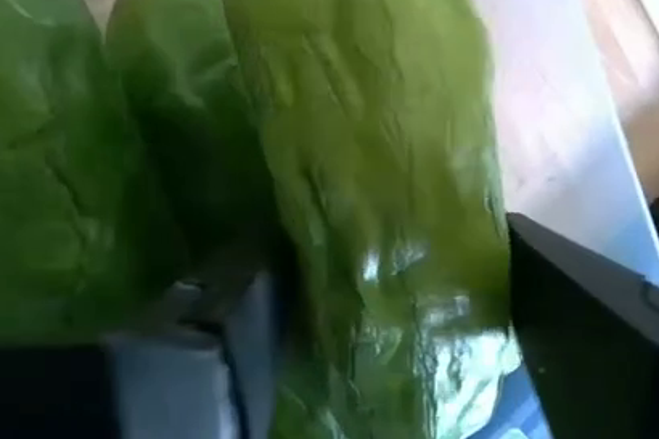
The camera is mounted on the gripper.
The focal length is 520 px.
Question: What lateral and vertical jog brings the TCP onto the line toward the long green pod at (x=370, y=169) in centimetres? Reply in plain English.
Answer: Slide 0.8 cm to the left and 2.5 cm up.

